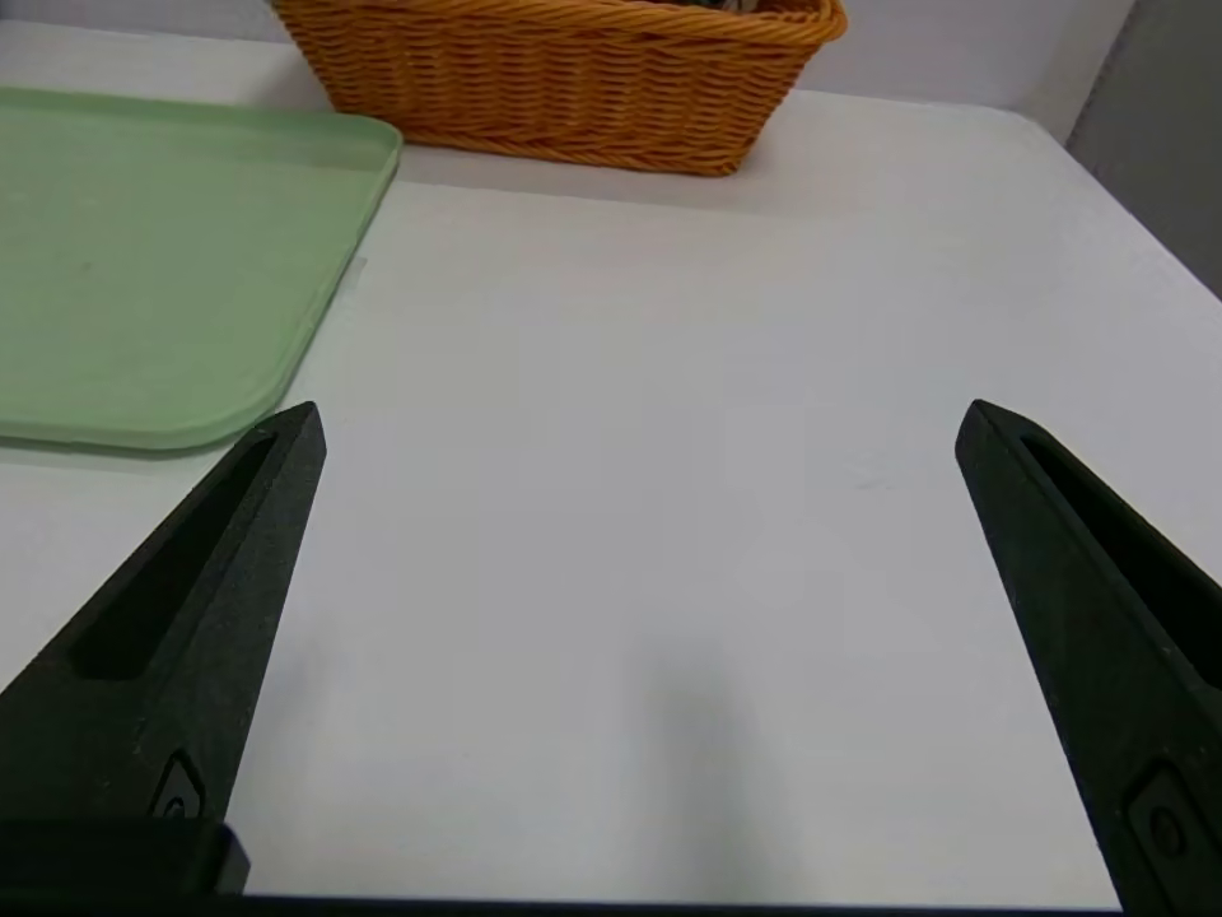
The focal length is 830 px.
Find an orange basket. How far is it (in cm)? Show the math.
Pixel: (630, 84)
Edges: (325, 87), (789, 87)
Apparent size = 789 - 325 = 464 px
True size: about 23.8 cm
Distance from the camera = focal length * true size / apparent size = 830 * 23.8 / 464 = 42.6 cm
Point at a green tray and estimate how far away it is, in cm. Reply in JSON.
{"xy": [47, 259], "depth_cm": 33.2}
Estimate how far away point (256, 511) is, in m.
0.09
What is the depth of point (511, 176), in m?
0.42
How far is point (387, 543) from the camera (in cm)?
23.9
